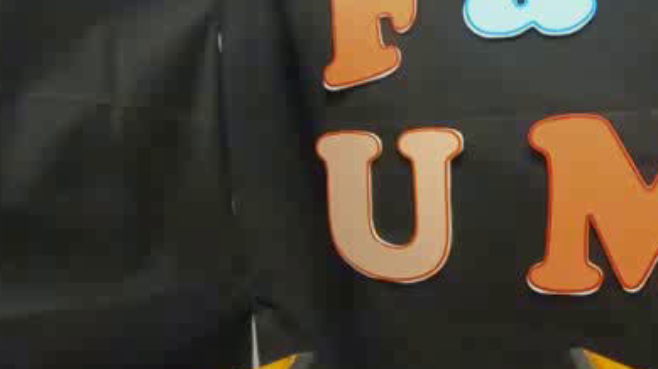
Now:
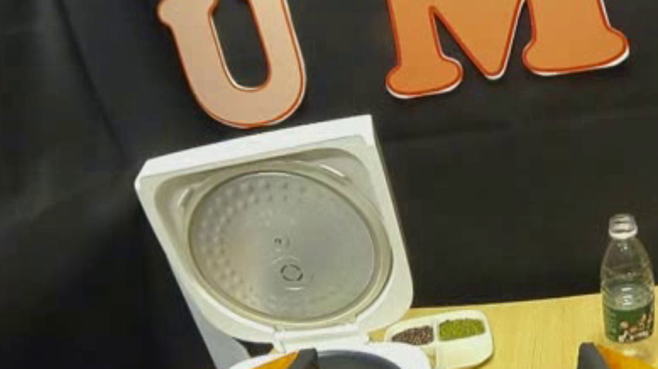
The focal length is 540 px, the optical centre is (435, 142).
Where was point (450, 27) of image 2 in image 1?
[602, 237]
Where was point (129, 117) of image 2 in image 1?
[260, 231]
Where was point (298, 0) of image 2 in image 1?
[461, 176]
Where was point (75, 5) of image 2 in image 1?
[233, 109]
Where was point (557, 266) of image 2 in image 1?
out of view
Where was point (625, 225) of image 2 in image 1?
out of view
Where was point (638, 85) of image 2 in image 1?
out of view
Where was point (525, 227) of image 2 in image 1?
out of view
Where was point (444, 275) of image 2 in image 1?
out of view
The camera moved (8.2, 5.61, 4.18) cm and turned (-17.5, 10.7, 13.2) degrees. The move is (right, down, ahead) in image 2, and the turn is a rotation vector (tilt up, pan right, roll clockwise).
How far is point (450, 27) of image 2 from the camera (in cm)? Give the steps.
Match in image 1: (602, 237)
Lens distortion: too large to triangulate
Estimated depth ≈ 78.0 cm
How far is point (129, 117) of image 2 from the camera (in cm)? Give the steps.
Match in image 1: (260, 231)
Lens distortion: too large to triangulate
Estimated depth ≈ 106.0 cm
